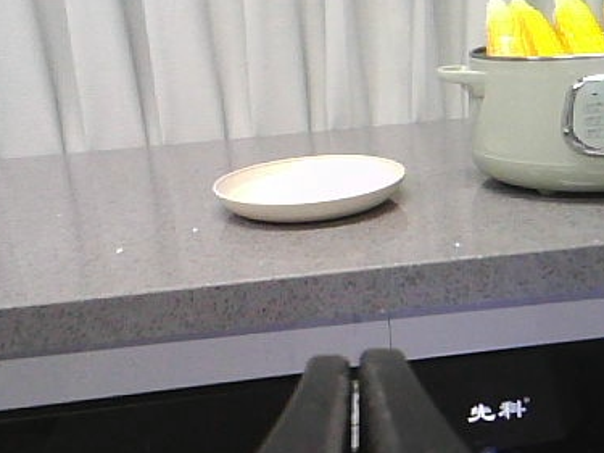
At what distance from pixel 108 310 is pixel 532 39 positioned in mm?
510

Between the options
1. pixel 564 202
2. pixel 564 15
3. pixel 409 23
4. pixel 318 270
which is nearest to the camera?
pixel 318 270

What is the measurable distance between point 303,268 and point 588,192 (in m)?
0.30

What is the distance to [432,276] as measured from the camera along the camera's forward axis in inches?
24.69

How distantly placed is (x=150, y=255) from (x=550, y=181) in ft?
1.22

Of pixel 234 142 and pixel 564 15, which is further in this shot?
pixel 234 142

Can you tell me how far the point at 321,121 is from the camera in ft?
4.07

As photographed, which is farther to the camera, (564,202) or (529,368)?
(564,202)

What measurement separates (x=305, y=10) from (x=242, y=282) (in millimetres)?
677

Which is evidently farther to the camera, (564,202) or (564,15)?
(564,15)

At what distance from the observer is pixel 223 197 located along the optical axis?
0.77m

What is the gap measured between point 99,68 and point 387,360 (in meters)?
1.16

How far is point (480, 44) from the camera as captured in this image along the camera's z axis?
3.907 ft

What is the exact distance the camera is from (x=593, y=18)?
33.65 inches

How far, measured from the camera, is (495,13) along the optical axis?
84.2 centimetres

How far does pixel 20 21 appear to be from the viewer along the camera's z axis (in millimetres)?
1179

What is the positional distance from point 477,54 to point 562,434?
39.2 cm

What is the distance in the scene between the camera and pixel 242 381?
0.65 meters

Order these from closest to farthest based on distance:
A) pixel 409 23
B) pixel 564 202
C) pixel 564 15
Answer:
1. pixel 564 202
2. pixel 564 15
3. pixel 409 23

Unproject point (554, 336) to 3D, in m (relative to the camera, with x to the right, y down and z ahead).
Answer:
(0.208, 0.091, 0.653)

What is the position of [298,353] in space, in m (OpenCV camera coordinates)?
(-0.003, 0.103, 0.649)

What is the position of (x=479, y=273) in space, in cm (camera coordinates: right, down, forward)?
(14.0, 3.7, 62.7)

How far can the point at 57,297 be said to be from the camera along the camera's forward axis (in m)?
0.64
